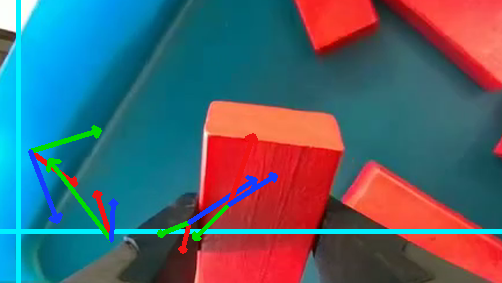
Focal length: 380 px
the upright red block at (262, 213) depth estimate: 9 centimetres.
